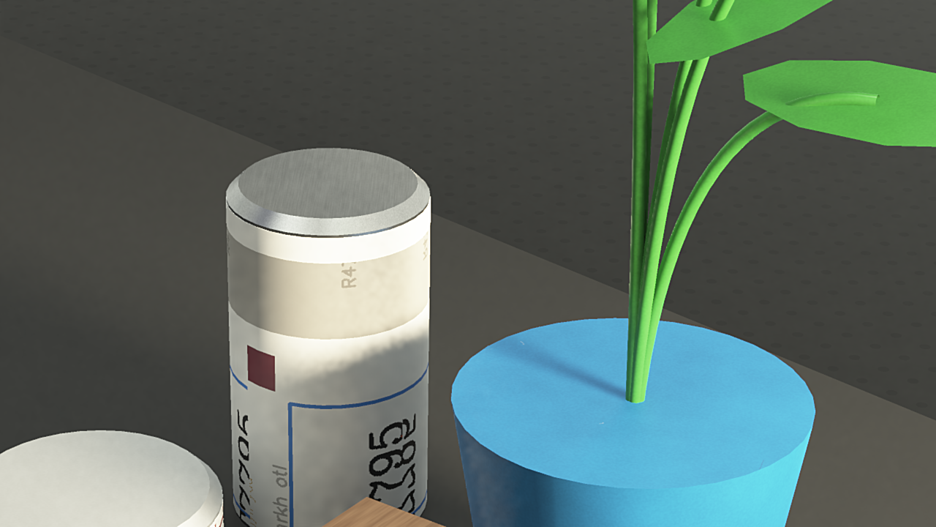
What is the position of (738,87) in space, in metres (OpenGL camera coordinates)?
(0.381, 0.248, -3.655)

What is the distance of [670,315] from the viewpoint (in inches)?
40.60

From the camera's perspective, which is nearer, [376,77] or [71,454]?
[71,454]

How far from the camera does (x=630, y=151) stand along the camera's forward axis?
11.259 feet

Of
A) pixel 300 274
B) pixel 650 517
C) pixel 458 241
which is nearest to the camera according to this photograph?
pixel 650 517

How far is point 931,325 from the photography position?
2973 mm

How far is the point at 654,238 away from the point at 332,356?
0.464 feet

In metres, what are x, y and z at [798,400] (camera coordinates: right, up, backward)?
(0.097, -0.040, -0.761)

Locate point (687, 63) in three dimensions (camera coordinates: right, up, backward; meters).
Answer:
(0.059, 0.054, -0.701)

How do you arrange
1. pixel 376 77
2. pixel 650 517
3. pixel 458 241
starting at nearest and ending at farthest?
1. pixel 650 517
2. pixel 458 241
3. pixel 376 77

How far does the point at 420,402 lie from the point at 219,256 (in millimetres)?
239

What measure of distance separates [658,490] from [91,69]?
9.980 ft

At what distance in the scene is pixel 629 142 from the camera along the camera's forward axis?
3.462 m

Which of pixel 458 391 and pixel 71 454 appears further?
pixel 71 454

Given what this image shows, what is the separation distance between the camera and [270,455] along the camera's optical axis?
0.848 meters

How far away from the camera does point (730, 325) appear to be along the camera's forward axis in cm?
296.4

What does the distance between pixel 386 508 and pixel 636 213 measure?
14.5 cm

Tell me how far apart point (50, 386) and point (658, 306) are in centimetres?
30.9

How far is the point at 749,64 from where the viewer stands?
3739 mm

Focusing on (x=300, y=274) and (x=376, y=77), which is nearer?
(x=300, y=274)

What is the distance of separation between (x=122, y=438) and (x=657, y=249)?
0.220 m

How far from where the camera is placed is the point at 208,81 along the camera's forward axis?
3.641 metres

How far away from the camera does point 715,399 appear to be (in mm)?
761
